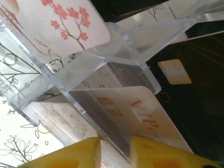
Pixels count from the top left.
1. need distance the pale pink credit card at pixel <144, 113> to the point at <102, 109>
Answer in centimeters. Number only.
2.2
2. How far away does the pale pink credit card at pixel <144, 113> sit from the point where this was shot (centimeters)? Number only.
7.3
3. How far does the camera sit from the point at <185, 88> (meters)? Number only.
0.067
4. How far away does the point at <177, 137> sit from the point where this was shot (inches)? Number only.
2.9
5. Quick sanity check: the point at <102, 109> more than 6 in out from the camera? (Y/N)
N.
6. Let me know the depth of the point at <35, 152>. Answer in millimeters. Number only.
133
